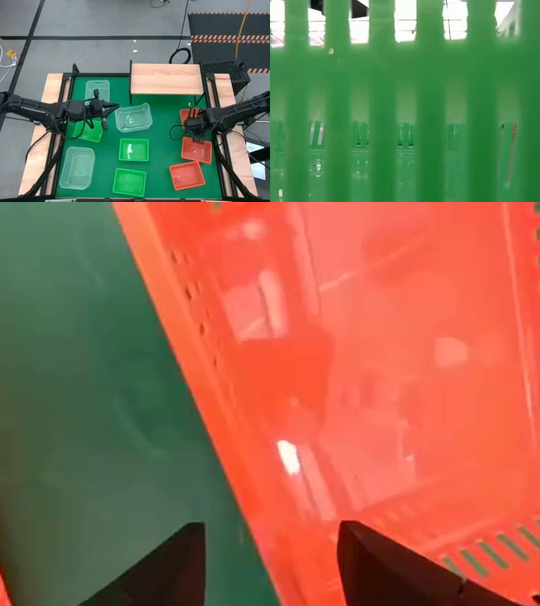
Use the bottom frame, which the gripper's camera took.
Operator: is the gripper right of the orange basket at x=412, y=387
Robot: no
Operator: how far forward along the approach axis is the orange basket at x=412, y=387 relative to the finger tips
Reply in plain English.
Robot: Around 4.4cm to go.
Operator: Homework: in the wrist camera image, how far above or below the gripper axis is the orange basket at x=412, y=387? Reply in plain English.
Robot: Nudge it 2.7cm up.
